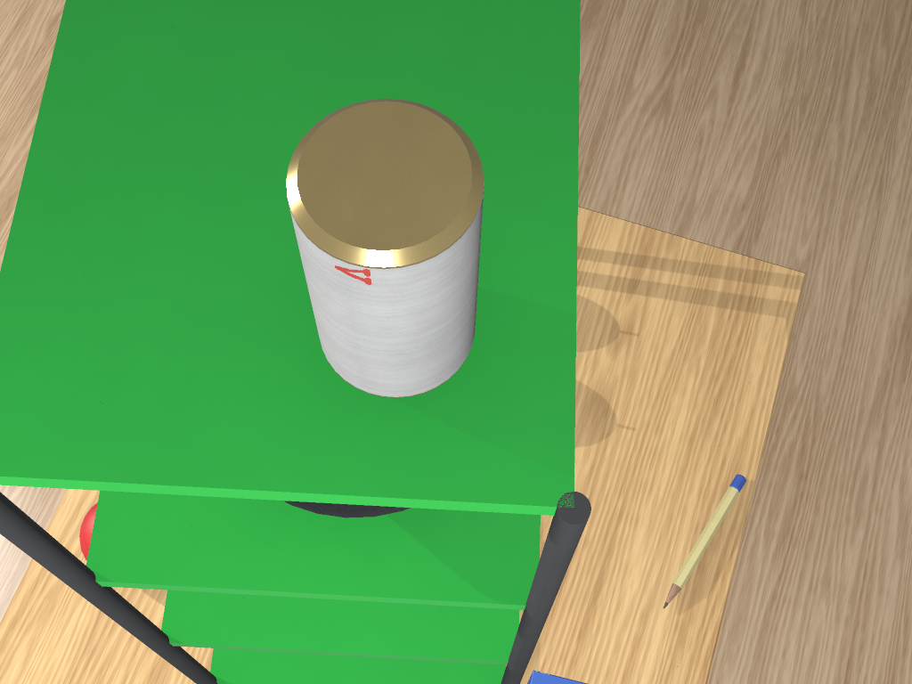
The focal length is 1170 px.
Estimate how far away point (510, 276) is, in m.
0.51
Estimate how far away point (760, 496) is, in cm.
192.1
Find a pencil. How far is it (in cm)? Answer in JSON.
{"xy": [705, 537], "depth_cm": 104.8}
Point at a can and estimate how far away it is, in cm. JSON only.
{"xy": [389, 242], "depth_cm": 37.6}
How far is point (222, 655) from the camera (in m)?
1.00
